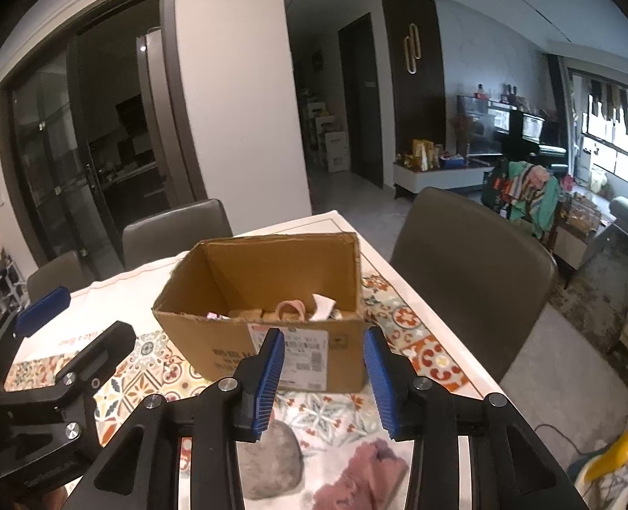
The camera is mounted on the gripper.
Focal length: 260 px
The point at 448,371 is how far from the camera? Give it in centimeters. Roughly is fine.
30cm

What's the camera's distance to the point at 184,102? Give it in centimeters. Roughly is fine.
109cm

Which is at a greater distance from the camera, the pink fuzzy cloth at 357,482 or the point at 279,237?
the point at 279,237

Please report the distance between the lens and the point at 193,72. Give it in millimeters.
1012mm

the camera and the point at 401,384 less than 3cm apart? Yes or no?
no

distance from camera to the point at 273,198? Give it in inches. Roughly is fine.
60in

